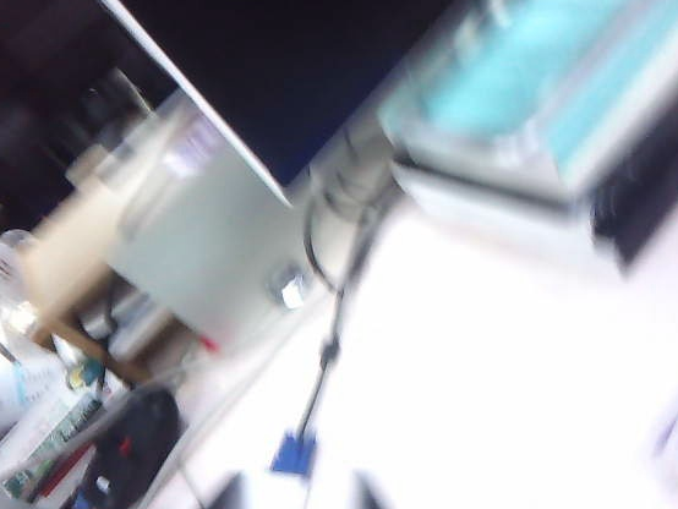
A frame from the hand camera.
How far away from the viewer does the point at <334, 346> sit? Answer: about 47.2 centimetres
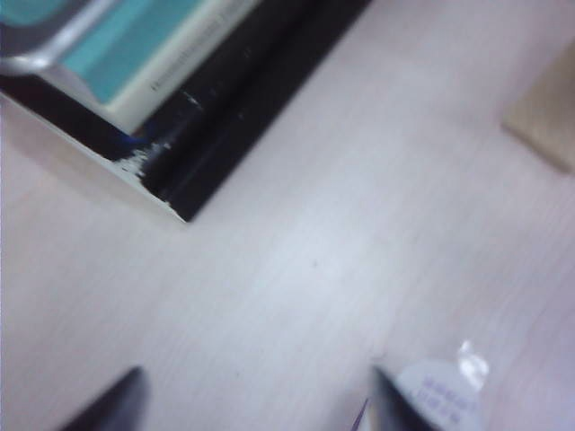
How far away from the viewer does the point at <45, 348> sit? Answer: about 24.5 centimetres
